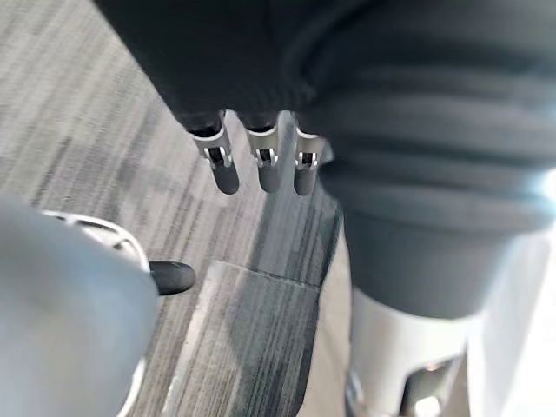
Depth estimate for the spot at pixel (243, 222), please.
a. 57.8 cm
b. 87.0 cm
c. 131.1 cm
a
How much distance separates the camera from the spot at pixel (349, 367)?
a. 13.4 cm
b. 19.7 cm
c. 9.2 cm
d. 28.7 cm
c
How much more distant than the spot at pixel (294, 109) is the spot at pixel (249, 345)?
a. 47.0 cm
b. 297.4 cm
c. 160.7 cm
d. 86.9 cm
a
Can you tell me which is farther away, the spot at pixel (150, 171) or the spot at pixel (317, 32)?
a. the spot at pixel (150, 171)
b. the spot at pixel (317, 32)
a
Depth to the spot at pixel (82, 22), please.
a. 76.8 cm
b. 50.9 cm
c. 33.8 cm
b
